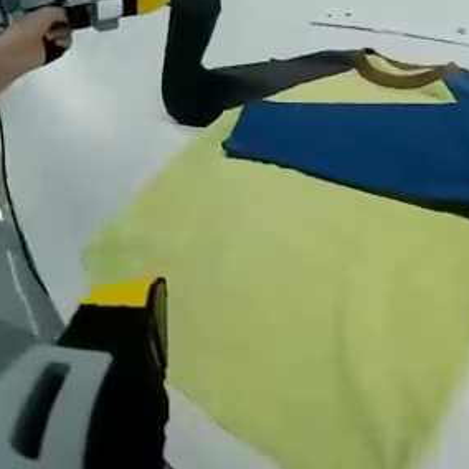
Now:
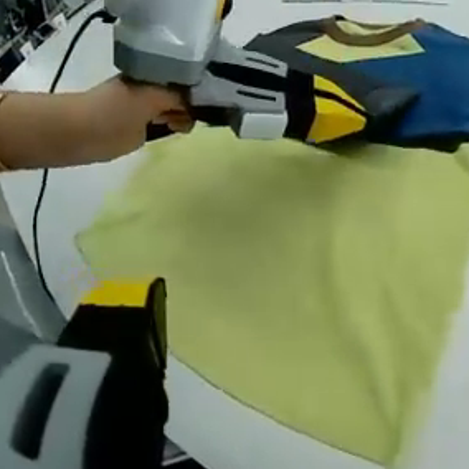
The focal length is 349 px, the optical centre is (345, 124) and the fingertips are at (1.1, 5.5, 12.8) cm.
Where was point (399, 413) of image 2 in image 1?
[397, 467]
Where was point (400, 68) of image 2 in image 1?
[429, 118]
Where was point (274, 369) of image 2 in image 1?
[277, 412]
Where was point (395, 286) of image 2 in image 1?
[405, 346]
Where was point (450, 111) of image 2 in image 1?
out of view
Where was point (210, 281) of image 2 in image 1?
[217, 316]
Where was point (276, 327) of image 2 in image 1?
[282, 372]
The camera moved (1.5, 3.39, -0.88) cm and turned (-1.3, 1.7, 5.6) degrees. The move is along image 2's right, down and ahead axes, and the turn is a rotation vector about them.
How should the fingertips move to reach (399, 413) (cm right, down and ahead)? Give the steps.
Same point in image 1: (397, 467)
Lens distortion: too large to triangulate
Depth by eye ~ 14.4 cm
Right of the camera ~ 3.0 cm
Down from the camera ~ 16.2 cm
Offset = (right, down, depth) - fingertips = (3.0, 16.2, 14.4) - (1.1, 5.5, 12.8) = (1.9, 10.7, 1.6) cm
Is that point where the fingertips would close? no
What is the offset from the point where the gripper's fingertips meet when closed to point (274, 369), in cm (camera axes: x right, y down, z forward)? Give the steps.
Same point in image 1: (277, 412)
Lens distortion: too large to triangulate
Depth by eye ~ 17.6 cm
Right of the camera ~ -4.4 cm
Down from the camera ~ 15.3 cm
Offset = (right, down, depth) - fingertips = (-4.4, 15.3, 17.6) - (1.1, 5.5, 12.8) = (-5.5, 9.8, 4.8) cm
Is that point where the fingertips would close? no
